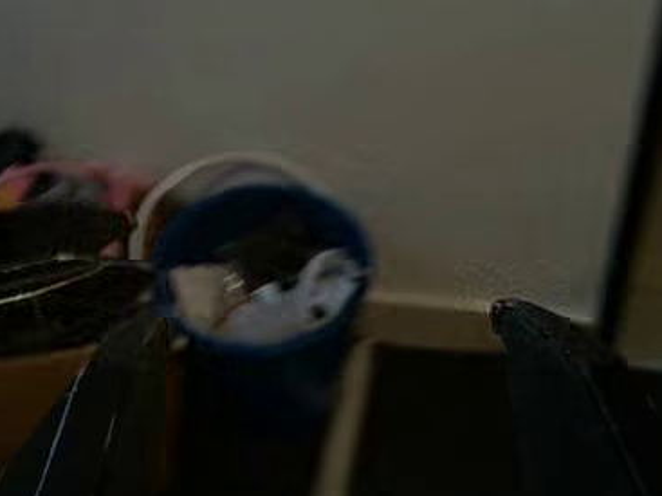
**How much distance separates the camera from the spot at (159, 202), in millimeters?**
about 954 mm

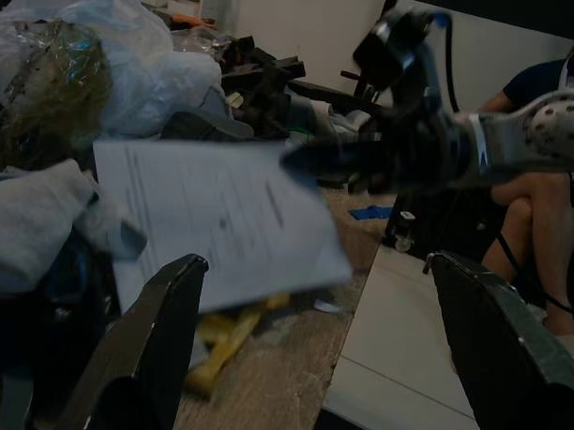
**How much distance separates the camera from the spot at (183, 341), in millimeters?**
about 86 mm

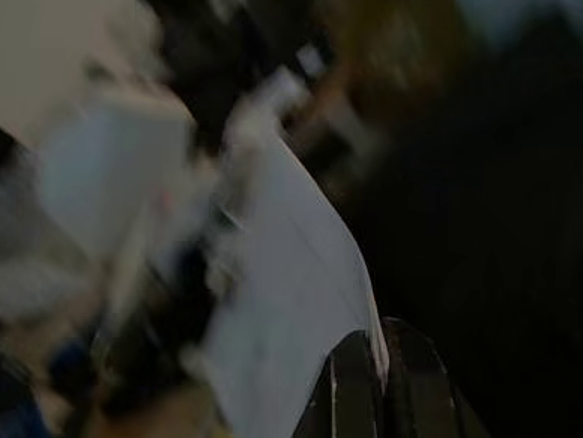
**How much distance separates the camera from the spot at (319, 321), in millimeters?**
about 134 mm

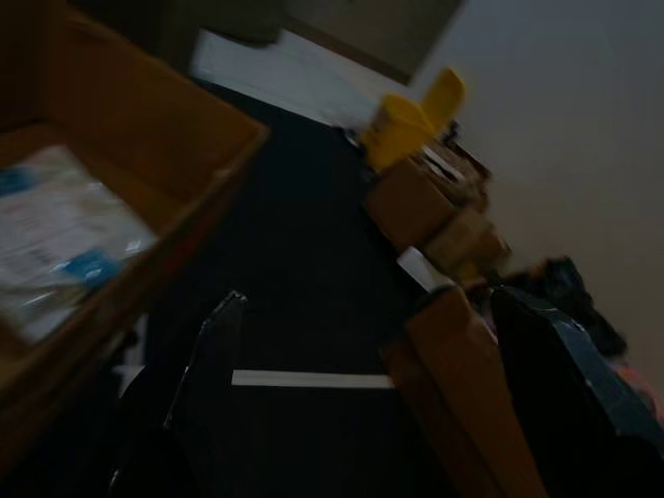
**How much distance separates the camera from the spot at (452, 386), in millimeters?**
about 871 mm

